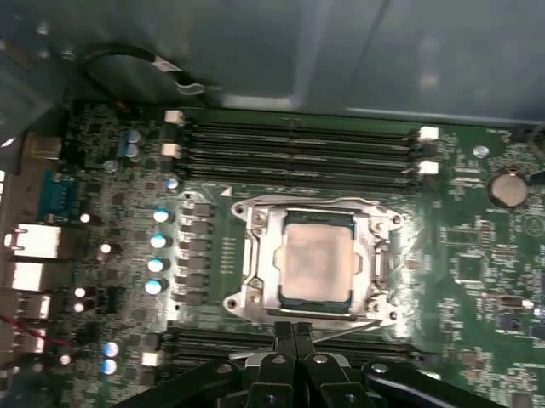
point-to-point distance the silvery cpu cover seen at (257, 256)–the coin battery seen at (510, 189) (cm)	15.5
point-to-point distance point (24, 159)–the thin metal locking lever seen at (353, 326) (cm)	20.3
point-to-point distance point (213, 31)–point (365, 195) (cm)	12.2
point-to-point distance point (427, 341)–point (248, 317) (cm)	10.5
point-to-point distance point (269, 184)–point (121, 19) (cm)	11.1
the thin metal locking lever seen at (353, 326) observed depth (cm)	19.3
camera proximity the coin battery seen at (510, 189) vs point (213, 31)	point (213, 31)
